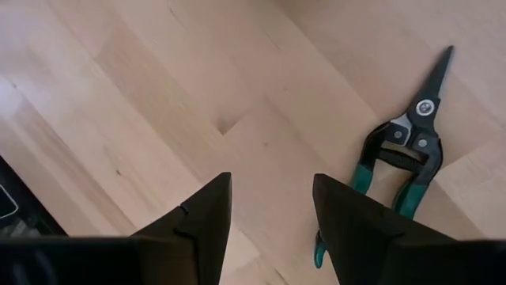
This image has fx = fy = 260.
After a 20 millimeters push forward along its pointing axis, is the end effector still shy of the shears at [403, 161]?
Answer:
Yes
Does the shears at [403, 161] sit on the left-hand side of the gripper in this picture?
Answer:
No
